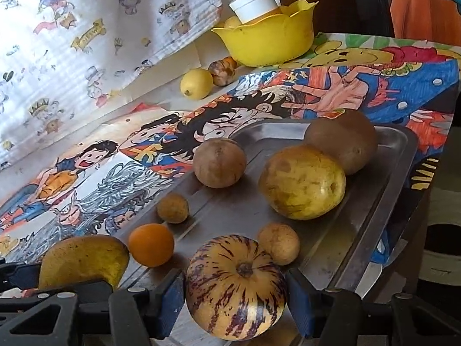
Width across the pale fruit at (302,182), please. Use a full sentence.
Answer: From the image, the width of the pale fruit at (302,182) is estimated at 2.1 inches.
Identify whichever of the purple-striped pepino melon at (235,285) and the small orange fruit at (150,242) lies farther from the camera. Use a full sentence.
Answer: Of the pair the purple-striped pepino melon at (235,285) and the small orange fruit at (150,242), the one farther out is the small orange fruit.
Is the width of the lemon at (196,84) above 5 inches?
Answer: no
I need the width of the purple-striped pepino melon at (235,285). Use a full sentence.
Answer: For the purple-striped pepino melon at (235,285), the width is 1.7 inches.
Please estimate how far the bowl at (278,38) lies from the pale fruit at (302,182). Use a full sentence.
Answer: The estimated distance from the pale fruit at (302,182) to the bowl at (278,38) is 16.6 inches.
